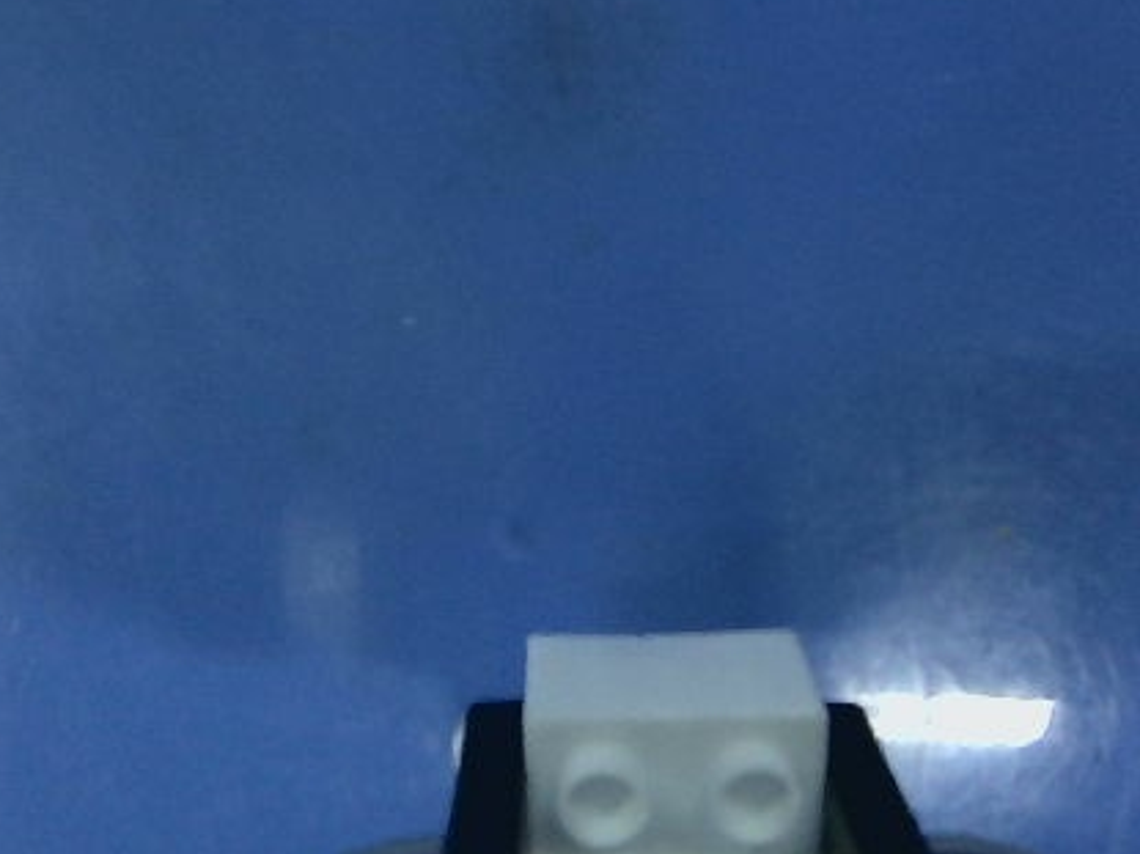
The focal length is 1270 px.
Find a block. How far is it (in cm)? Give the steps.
Pixel: (671, 748)
Opposite edges: (528, 799), (819, 799)
Size in the image = 819 − 528 = 291 px
Real size ≈ 3.1 cm
Distance from the camera = focal length × real size / size in the image = 1270 × 3.1 / 291 = 13.5 cm
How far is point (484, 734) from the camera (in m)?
0.147
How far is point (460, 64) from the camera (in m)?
0.172
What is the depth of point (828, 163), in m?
0.175
